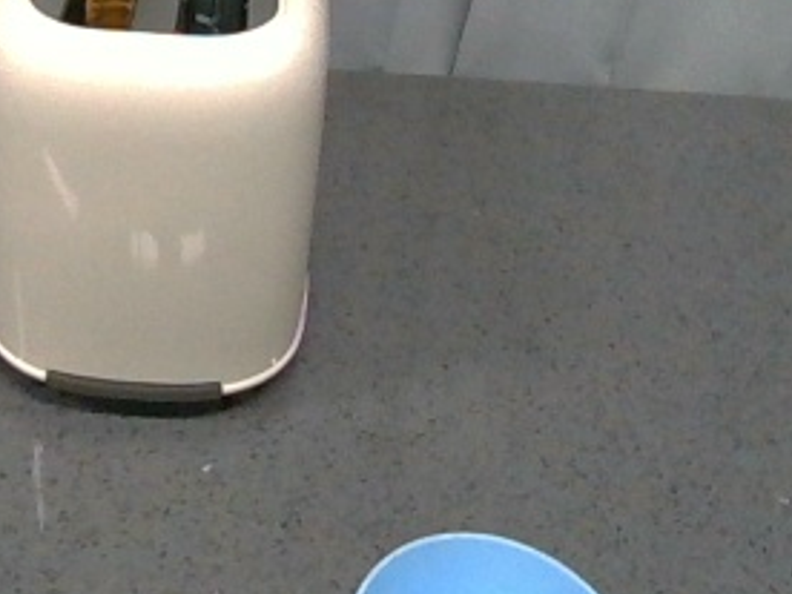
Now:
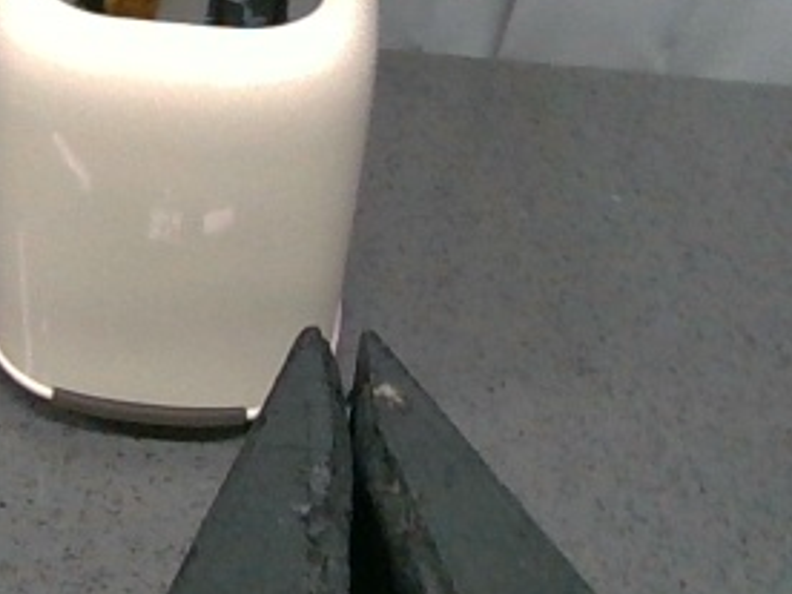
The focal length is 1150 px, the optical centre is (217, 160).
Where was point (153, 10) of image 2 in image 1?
[128, 22]
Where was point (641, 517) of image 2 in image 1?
[581, 474]
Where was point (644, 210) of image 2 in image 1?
[587, 208]
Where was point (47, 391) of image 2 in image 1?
[41, 373]
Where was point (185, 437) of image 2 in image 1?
[167, 413]
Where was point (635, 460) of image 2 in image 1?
[577, 425]
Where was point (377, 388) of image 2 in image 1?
on the gripper
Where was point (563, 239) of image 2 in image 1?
[513, 235]
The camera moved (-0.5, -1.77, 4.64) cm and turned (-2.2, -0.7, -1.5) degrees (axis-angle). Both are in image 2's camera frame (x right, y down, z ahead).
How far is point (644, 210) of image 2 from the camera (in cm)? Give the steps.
In image 1: (587, 208)
Lens distortion: small
With the camera's turn undone = (587, 208) rotated by (2.2, 0.7, 1.5) degrees = (601, 174)
Parallax in x = 601 - 644 = -43 px
Pixels from centre = 601 - 217 = 384 px
Depth = (focal length * move right - pixels from centre * move ahead) / parallax = (1150 * (-0.5) - 384 * 4.64) / (-43) = (-575 - 1781.76) / (-43) = -2356.76 / (-43) = 54.8 cm
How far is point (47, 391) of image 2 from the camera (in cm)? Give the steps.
In image 1: (41, 373)
Lens distortion: small
With the camera's turn undone = (41, 373) rotated by (2.2, 0.7, 1.5) degrees = (52, 323)
Parallax in y = 323 - 391 = -68 px
Pixels from centre = 323 - 160 = 163 px
Depth = (focal length * move down - pixels from centre * move ahead) / parallax = (1150 * (-1.77) - 163 * 4.64) / (-68) = (-2035.5 - 756.32) / (-68) = -2791.82 / (-68) = 41.1 cm
